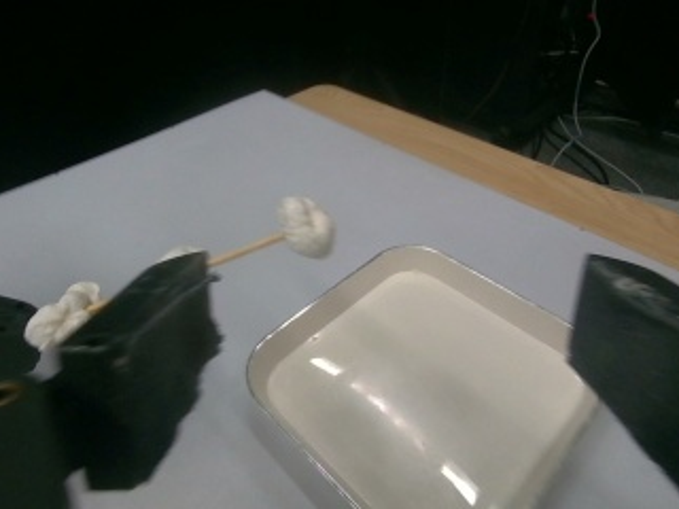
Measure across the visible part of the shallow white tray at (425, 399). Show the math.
Actual size ≈ 15.2 cm
Edges: (289, 321), (551, 478)
Size in the image = sqrt((551 - 289)^2 + (478 - 321)^2) = 305 px
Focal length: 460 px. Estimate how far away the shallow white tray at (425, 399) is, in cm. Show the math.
Depth = focal length * actual size / size in the image = 460 * 15.2 / 305 = 22.9 cm
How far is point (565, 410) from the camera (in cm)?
23.4
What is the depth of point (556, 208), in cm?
39.7
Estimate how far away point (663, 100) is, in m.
1.423
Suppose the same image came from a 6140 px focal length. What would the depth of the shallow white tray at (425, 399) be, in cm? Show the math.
Depth = focal length * actual size / size in the image = 6140 * 15.2 / 305 = 306.0 cm
